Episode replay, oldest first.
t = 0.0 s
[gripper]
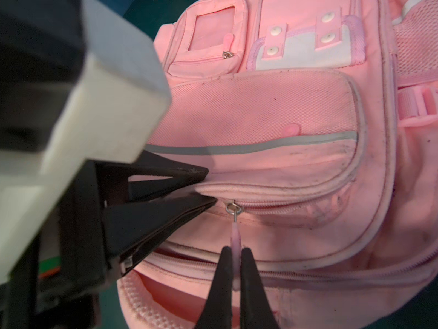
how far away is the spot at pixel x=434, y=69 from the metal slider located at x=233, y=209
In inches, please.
A string stretched from the metal slider located at x=233, y=209 to the spot at pixel x=434, y=69 would measure 6.8 inches.
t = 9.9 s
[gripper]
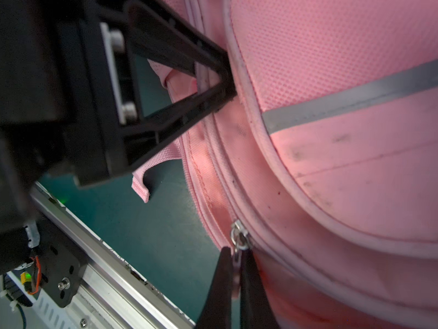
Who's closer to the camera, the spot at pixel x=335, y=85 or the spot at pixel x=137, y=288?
Comparing the spot at pixel x=335, y=85 and the spot at pixel x=137, y=288, the smaller distance from the camera belongs to the spot at pixel x=335, y=85.
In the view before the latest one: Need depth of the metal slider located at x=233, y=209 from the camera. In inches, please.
The metal slider located at x=233, y=209 lies at roughly 5.5 inches from the camera.
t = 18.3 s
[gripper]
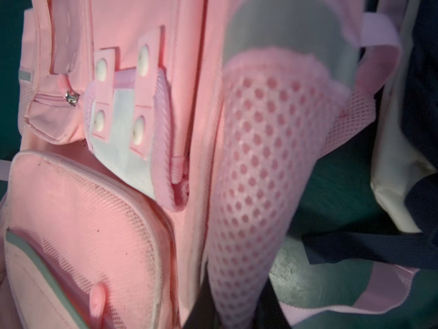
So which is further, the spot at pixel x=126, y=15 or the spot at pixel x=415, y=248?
In this photo, of the spot at pixel x=126, y=15 and the spot at pixel x=415, y=248, the more distant one is the spot at pixel x=415, y=248.
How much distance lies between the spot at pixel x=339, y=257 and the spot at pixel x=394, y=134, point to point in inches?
A straight line from the spot at pixel x=339, y=257 to the spot at pixel x=394, y=134 would be 4.3 inches long.
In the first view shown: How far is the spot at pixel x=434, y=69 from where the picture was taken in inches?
The camera is separated from the spot at pixel x=434, y=69 by 4.9 inches.
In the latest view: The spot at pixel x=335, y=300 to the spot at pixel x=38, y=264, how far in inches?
distance from the spot at pixel x=335, y=300 to the spot at pixel x=38, y=264 is roughly 10.2 inches
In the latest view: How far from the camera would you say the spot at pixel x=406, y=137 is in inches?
The distance from the camera to the spot at pixel x=406, y=137 is 5.3 inches.
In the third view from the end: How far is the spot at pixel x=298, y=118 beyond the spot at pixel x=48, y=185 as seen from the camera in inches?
The spot at pixel x=298, y=118 is farther from the camera than the spot at pixel x=48, y=185 by 3.6 inches.
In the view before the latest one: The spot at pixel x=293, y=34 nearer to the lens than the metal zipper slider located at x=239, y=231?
Yes.
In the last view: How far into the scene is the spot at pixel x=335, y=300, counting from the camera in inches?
The camera is separated from the spot at pixel x=335, y=300 by 6.9 inches.
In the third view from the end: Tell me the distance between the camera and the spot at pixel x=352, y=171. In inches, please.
The depth at the spot at pixel x=352, y=171 is 4.5 inches.
